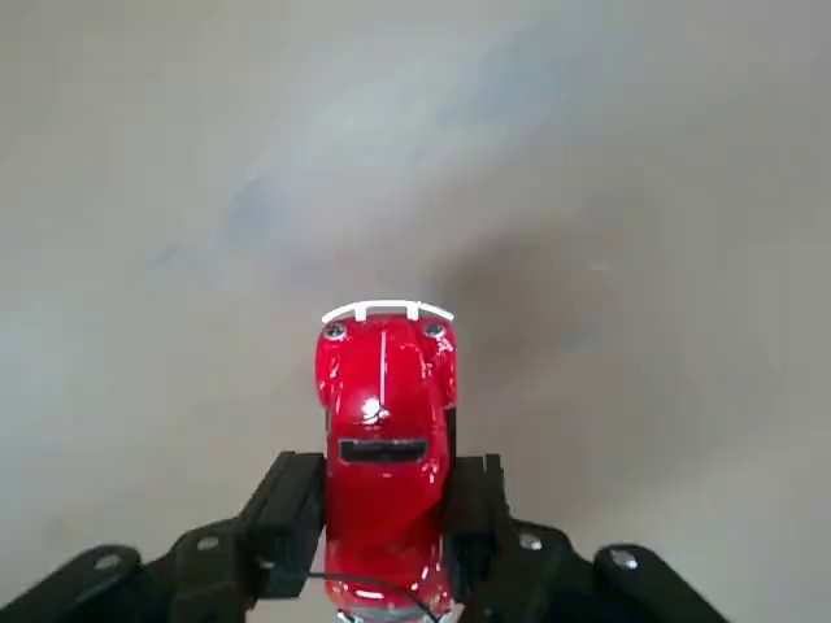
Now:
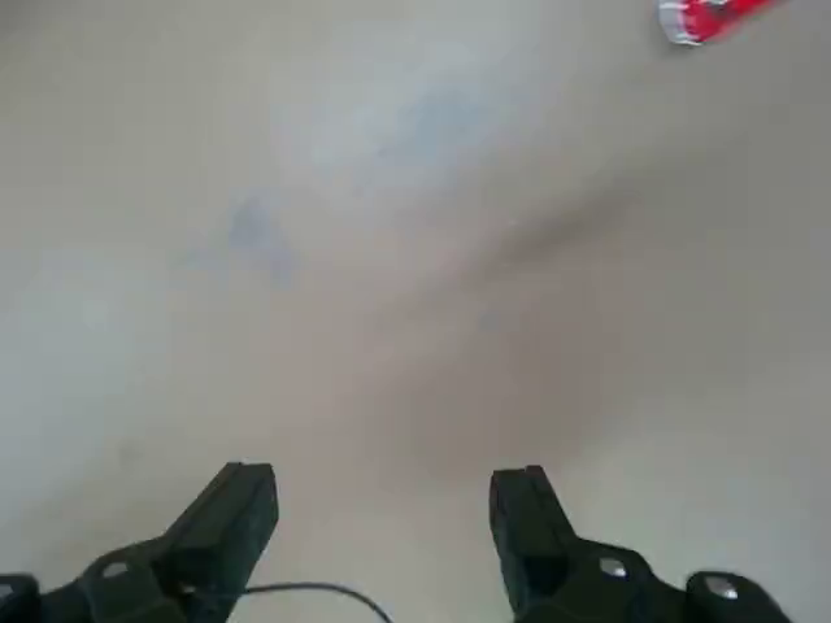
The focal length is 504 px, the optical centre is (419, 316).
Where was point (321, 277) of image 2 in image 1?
[362, 273]
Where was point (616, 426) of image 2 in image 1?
[730, 471]
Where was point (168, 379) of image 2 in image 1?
[129, 416]
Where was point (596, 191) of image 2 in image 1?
[734, 166]
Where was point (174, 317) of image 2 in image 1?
[146, 328]
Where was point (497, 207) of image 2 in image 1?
[607, 182]
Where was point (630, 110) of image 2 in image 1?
[788, 60]
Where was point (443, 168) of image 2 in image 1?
[541, 128]
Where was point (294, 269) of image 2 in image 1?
[324, 261]
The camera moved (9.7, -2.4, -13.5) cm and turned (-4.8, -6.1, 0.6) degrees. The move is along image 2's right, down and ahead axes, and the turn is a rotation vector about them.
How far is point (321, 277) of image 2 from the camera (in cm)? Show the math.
Match in image 1: (362, 273)
Lens distortion: small
With the camera's turn undone = (362, 273) rotated by (4.8, 6.1, -0.6) degrees = (415, 231)
Shift in x = 415 − 321 = 94 px
Pixels from centre = 415 − 419 = -4 px
Depth = (focal length × move right − pixels from centre × move ahead) ÷ shift = (504 × 9.7 − (-4) × (-13.5)) ÷ 94 = (4888.8 − 54) ÷ 94 = 4834.8 ÷ 94 = 51.4 cm
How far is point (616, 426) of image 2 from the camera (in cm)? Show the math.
Match in image 1: (730, 471)
Lens distortion: small
With the camera's turn undone = (730, 471) rotated by (4.8, 6.1, -0.6) degrees = (803, 432)
Shift in x = 803 − 616 = 187 px
Pixels from centre = 803 − 419 = 384 px
Depth = (focal length × move right − pixels from centre × move ahead) ÷ shift = (504 × 9.7 − 384 × (-13.5)) ÷ 187 = (4888.8 − (-5184)) ÷ 187 = 10072.8 ÷ 187 = 53.9 cm
